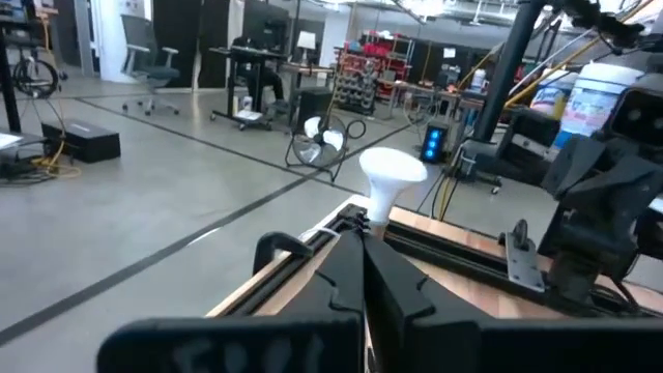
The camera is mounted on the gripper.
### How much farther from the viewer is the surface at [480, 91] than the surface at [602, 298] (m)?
3.00 metres

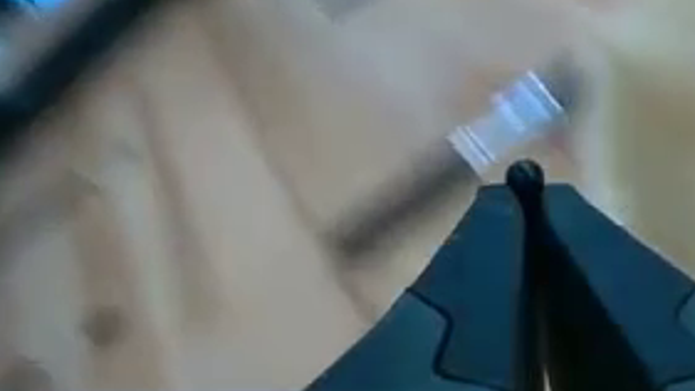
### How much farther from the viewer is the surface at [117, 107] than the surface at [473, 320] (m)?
0.51 metres

